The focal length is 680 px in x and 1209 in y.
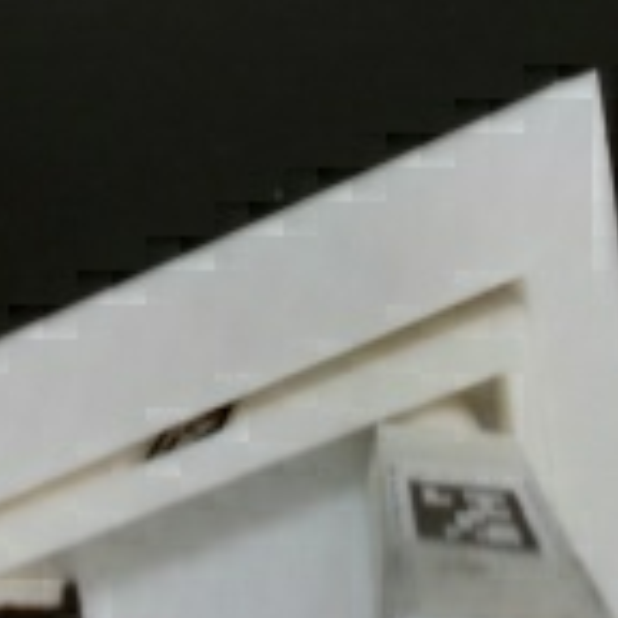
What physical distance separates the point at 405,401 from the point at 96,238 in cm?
8.8

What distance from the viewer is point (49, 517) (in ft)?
0.536

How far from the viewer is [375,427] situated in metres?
0.159

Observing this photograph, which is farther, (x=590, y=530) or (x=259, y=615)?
(x=259, y=615)

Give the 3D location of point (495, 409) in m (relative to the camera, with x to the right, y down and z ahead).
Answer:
(0.042, 0.013, 0.153)

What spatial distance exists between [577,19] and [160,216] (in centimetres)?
11.2

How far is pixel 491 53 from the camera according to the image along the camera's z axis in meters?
0.173

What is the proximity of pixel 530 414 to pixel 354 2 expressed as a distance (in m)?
0.073

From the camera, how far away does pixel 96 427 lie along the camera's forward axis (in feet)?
0.523

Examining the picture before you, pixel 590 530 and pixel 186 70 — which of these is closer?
pixel 590 530

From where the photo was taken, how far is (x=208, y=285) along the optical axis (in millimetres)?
154

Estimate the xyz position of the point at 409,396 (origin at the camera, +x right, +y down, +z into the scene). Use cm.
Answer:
(2.3, 1.1, 15.2)

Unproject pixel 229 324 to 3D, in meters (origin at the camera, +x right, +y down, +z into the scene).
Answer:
(-0.018, 0.002, 0.155)

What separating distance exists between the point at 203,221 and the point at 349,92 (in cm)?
4.3

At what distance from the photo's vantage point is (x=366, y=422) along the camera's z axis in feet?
0.505

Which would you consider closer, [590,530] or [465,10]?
[590,530]

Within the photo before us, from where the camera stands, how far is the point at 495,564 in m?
0.104

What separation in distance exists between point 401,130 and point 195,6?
0.057 metres

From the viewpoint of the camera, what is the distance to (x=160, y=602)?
18.8 centimetres

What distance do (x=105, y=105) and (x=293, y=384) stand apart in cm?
6.9

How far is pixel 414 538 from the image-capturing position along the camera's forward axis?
11.0 cm
